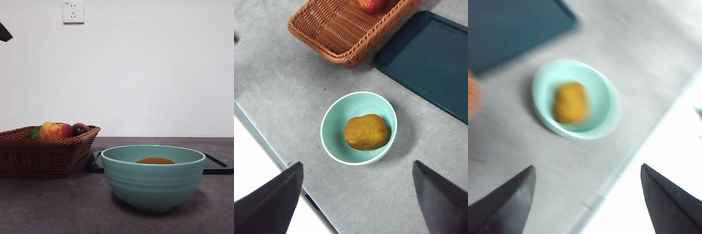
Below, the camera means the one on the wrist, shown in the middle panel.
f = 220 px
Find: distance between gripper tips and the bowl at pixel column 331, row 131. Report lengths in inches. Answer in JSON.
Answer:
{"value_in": 9.8}
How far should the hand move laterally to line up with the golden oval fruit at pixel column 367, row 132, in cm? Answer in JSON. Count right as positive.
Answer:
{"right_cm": 1.4}
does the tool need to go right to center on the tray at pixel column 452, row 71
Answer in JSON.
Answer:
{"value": true}
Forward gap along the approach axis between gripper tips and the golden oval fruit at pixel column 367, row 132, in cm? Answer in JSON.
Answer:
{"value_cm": 20.4}
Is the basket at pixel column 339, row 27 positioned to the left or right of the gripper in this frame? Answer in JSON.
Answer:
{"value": "left"}
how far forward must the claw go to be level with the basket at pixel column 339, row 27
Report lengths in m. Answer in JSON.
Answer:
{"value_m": 0.436}
